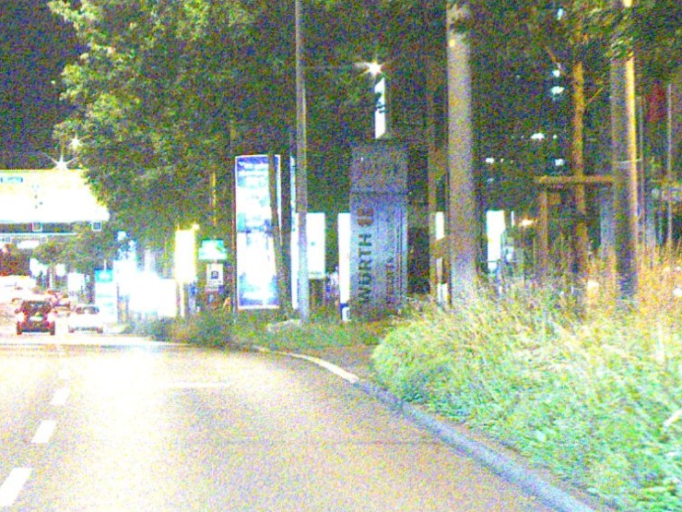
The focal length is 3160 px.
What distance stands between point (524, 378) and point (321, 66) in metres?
42.0

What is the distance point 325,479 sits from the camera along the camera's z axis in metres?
20.9

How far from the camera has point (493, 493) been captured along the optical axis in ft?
64.4

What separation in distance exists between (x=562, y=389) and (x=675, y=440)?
4.46 metres

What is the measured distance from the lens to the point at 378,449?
24004 millimetres

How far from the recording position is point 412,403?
99.7ft

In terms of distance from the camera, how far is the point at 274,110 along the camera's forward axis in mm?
66035

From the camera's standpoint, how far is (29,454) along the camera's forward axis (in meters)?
22.9

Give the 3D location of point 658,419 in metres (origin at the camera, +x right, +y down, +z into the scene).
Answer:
(1.83, 0.94, 18.28)

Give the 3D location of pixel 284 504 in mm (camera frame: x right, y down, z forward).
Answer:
(-337, 1460, 18712)

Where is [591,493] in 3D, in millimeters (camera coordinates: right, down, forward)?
(1427, 1343, 18056)

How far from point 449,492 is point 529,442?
6.62 ft

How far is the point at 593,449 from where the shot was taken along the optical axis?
61.4ft

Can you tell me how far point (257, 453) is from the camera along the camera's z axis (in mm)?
23293

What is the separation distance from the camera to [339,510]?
59.9ft
